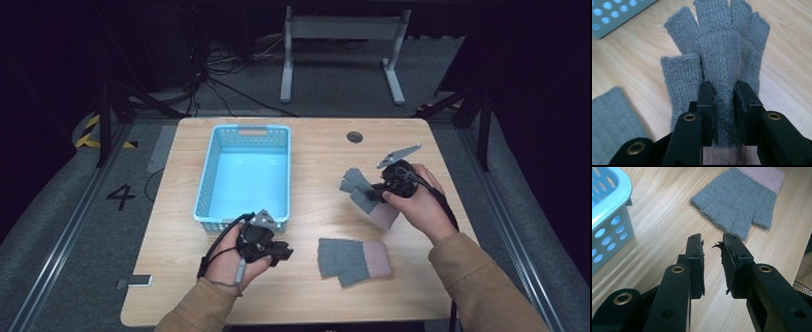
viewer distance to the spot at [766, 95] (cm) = 19.2
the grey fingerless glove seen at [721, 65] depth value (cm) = 10.6
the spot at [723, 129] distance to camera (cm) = 9.9
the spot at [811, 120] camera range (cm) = 18.0
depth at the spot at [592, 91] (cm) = 20.7
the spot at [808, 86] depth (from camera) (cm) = 19.3
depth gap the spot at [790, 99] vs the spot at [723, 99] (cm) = 9.0
